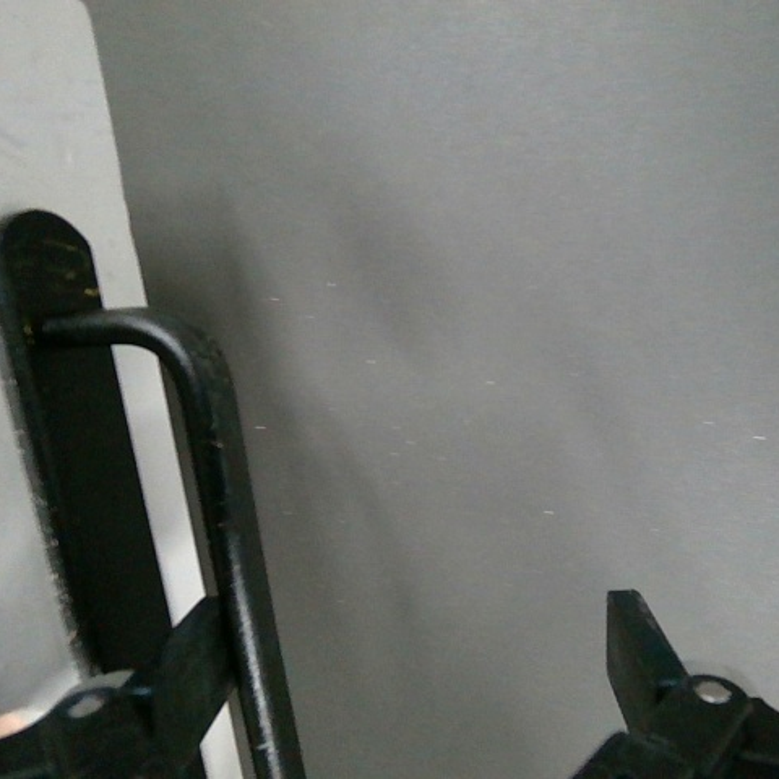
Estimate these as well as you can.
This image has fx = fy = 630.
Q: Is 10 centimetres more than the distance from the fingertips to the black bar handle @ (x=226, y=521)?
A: Yes.
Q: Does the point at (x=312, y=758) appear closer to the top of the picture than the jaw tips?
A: No.
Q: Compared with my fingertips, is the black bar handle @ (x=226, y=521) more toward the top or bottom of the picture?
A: Top.
